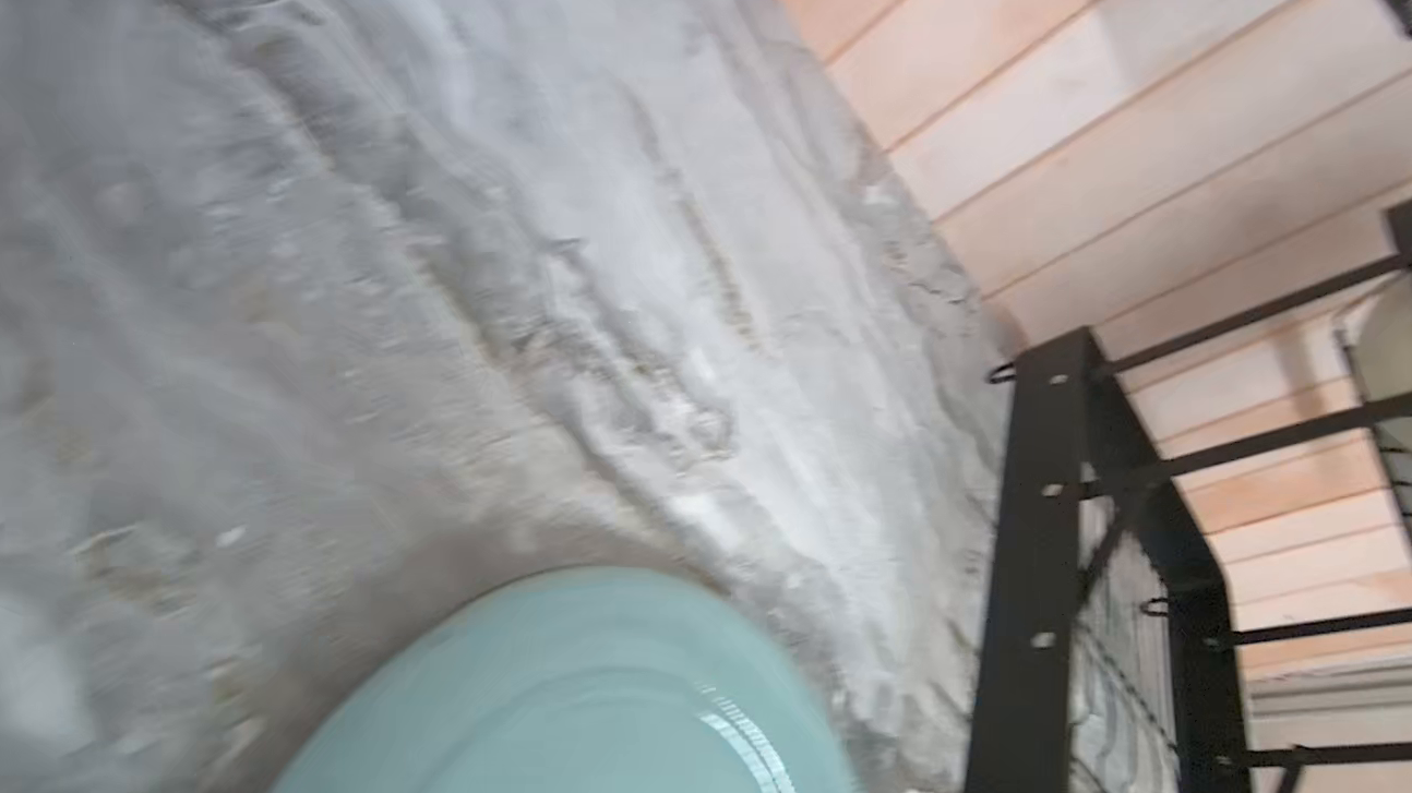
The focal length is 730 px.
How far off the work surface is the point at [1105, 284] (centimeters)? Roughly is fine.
Its height is 7 centimeters.

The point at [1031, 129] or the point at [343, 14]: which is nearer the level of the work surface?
It's the point at [343, 14].

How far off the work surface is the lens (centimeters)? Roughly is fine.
It's 21 centimeters up.

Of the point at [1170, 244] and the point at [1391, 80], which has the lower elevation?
The point at [1170, 244] is lower.

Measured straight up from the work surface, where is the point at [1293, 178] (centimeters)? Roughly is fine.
Its height is 20 centimeters.

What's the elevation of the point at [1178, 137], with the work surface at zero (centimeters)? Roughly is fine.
It's 15 centimeters up.

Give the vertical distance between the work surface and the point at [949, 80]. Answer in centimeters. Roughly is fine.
It's 5 centimeters up.

